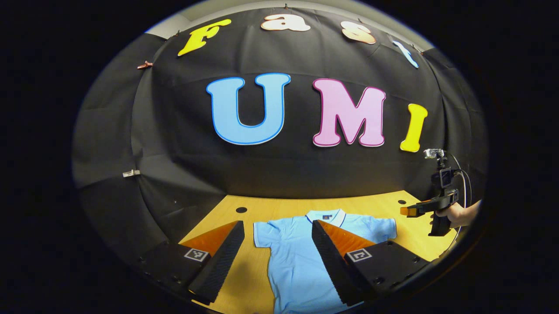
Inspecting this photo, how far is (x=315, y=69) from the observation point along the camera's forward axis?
434 mm

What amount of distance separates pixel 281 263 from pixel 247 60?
800mm

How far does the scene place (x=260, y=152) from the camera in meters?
0.551

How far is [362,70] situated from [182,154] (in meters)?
0.937

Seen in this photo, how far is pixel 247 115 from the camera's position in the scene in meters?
0.487

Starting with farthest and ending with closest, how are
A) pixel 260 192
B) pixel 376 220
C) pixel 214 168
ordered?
pixel 260 192 > pixel 214 168 > pixel 376 220

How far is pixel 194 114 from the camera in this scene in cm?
48.4

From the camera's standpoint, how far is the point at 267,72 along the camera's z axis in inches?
17.26

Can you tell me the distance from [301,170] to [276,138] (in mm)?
184

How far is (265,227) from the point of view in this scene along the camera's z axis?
0.463m

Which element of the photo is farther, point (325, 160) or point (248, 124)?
point (325, 160)

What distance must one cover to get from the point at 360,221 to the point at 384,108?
21.85 inches

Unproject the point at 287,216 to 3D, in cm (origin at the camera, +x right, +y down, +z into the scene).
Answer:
(2.1, 26.2, 53.2)

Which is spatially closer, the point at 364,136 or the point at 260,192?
the point at 364,136

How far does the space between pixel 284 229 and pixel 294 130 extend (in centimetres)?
41.1

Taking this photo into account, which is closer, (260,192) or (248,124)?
(248,124)

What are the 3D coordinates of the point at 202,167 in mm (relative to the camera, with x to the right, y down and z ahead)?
(-368, 38, 581)

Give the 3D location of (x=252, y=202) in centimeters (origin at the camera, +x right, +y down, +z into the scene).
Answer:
(-14.4, 23.2, 64.9)

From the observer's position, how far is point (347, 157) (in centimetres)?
54.9

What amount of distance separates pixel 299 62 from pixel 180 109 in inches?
21.92

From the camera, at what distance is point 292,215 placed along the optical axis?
1.786 ft

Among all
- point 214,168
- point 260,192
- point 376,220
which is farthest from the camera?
point 260,192

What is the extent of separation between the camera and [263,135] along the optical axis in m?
0.513
